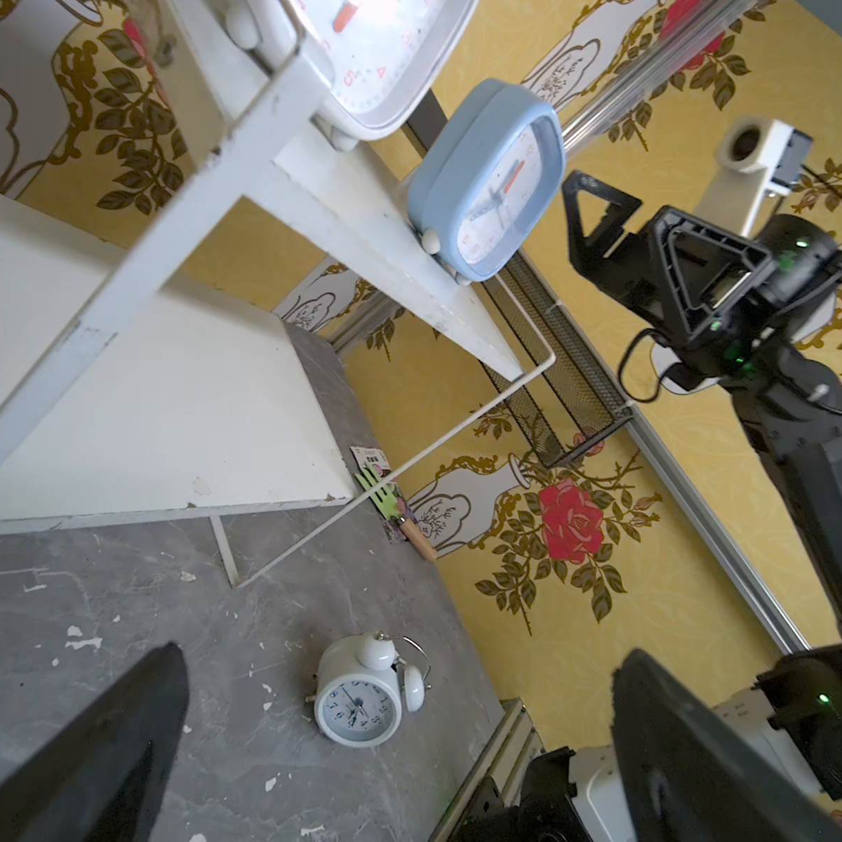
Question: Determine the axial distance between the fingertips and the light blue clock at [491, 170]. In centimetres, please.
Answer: approximately 20.2 cm

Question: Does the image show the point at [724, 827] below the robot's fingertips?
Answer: yes

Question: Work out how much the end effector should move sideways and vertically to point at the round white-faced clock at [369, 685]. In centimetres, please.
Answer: 1.9 cm to the left; 32.1 cm down

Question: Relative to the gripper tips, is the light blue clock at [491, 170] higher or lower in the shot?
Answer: higher

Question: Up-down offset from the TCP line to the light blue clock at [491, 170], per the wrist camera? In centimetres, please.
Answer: 8.1 cm up

